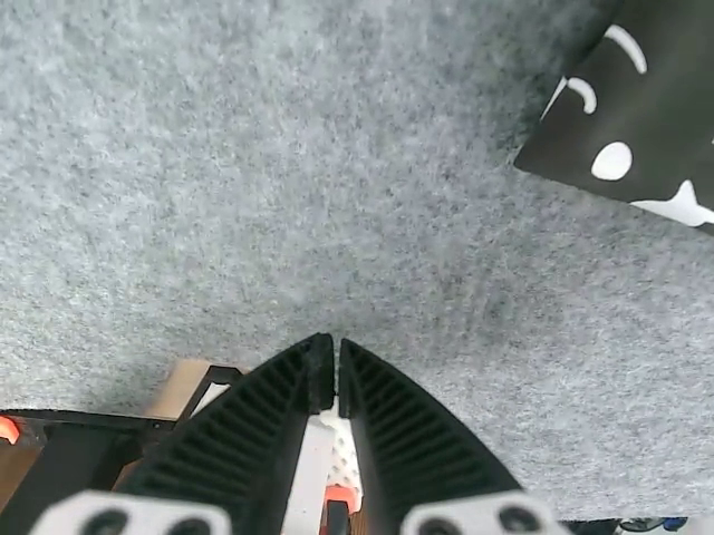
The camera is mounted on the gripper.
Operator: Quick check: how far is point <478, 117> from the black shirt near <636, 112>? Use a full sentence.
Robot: The real-world distance between point <478, 117> and the black shirt near <636, 112> is approximately 4.3 cm.
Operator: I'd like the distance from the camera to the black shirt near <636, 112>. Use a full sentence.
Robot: Measured from the camera, the black shirt near <636, 112> is 12.9 cm away.
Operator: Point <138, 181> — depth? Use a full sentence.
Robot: The estimated depth of point <138, 181> from the camera is 18.0 cm.
